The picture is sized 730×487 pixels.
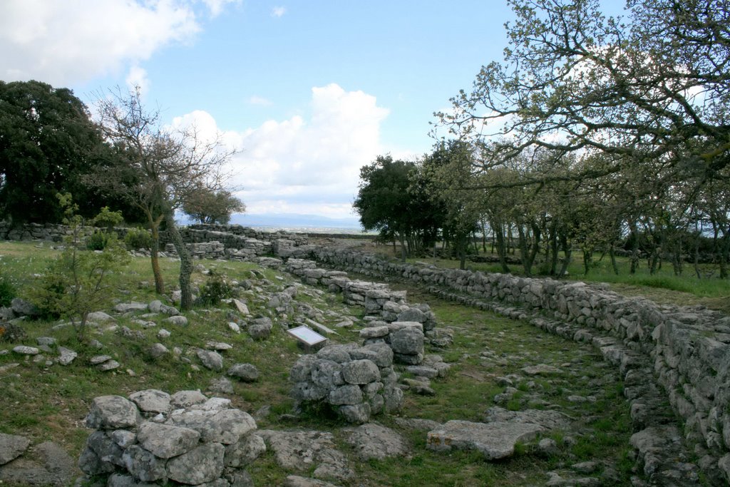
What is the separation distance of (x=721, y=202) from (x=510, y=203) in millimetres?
6162

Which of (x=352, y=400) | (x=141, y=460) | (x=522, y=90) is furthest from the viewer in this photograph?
(x=522, y=90)

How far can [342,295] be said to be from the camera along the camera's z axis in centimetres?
1989

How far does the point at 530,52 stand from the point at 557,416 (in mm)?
8307

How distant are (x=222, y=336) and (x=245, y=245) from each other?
23.2m

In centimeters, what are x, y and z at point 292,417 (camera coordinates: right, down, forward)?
(-111, 268, 774)

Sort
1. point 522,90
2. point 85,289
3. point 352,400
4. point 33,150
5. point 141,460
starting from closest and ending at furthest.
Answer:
point 141,460 < point 352,400 < point 85,289 < point 522,90 < point 33,150

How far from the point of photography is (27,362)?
771 centimetres

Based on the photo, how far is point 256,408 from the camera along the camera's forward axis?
8188mm

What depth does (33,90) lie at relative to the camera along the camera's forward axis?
31703 mm

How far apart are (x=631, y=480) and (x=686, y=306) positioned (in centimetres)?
847

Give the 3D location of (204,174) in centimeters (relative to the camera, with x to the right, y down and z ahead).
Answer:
(-407, -176, 1279)

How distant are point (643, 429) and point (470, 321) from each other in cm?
973

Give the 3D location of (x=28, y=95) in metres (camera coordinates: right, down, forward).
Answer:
(-21.08, -9.23, 31.50)

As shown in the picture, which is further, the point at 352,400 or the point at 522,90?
the point at 522,90

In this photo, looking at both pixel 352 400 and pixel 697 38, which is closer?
pixel 352 400

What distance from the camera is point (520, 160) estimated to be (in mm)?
17422

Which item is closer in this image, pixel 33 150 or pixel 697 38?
pixel 697 38

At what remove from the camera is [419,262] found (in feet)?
98.1

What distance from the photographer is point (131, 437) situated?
525 cm

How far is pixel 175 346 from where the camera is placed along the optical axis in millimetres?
9844

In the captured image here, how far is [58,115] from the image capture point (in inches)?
1207

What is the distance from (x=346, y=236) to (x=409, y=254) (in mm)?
18961
